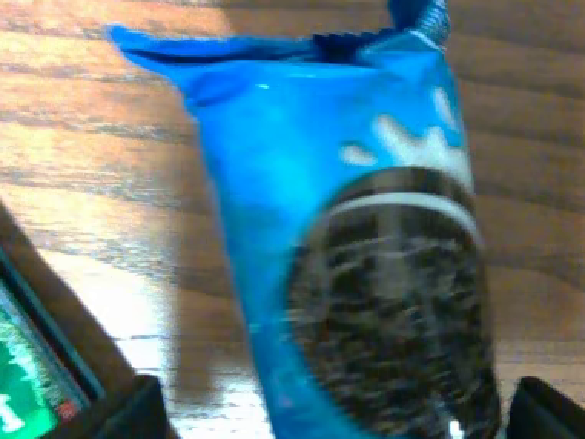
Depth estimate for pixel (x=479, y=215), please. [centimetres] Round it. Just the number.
11

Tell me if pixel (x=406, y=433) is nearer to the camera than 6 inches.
yes

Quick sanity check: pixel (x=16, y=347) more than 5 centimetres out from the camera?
yes

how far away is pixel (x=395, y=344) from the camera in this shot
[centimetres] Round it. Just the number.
7

